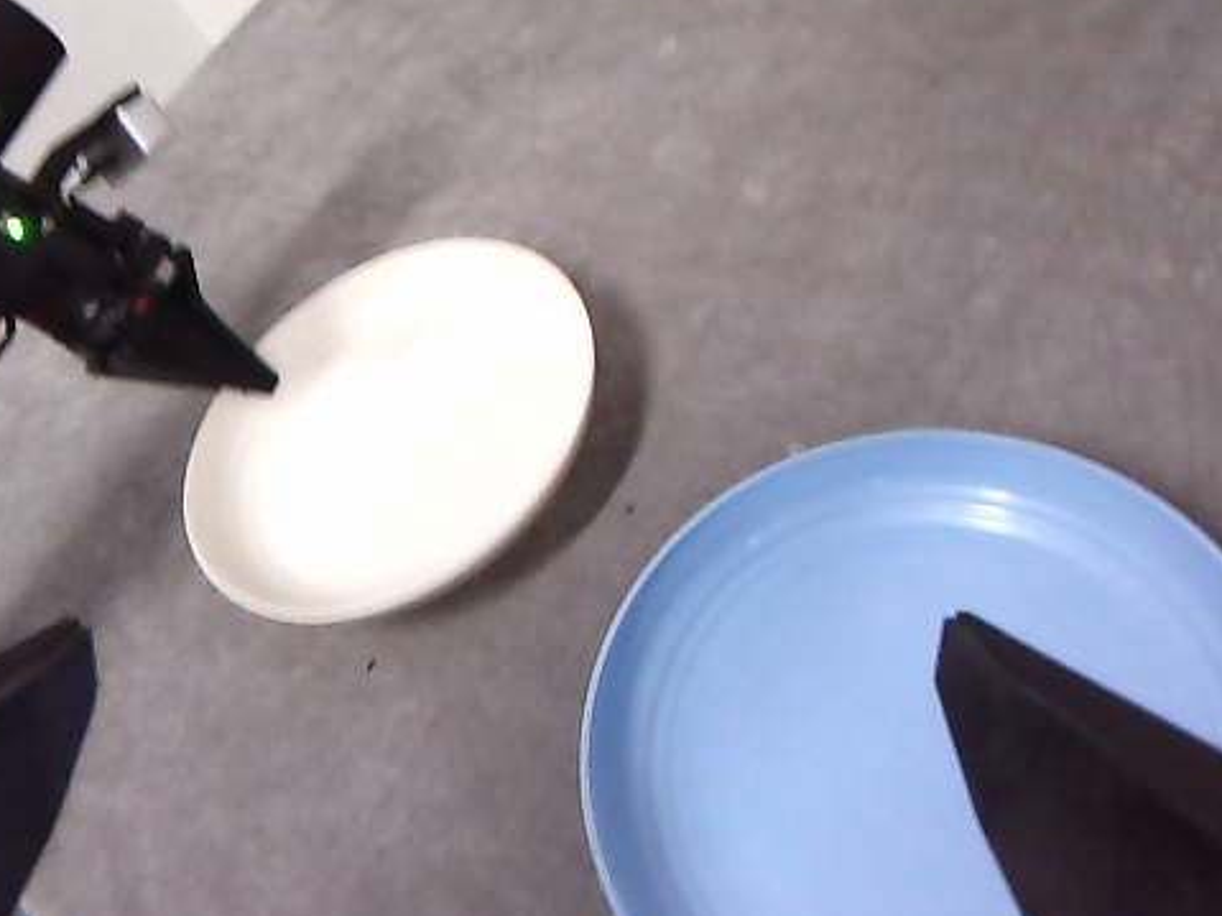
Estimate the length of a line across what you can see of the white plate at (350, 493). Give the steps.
True span ≈ 19.2 cm
Opposite edges: (229, 595), (556, 269)
Apparent span = sqrt((556 - 229)^2 + (595 - 269)^2) = 462 px
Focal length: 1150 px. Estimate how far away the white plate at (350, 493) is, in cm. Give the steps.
Depth = focal length * true span / apparent span = 1150 * 19.2 / 462 = 47.8 cm
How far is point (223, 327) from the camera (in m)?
0.533
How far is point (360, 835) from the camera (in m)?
0.416
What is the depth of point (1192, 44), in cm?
45.5
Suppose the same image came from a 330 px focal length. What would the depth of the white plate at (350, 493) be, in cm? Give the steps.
Depth = focal length * true span / apparent span = 330 * 19.2 / 462 = 13.7 cm
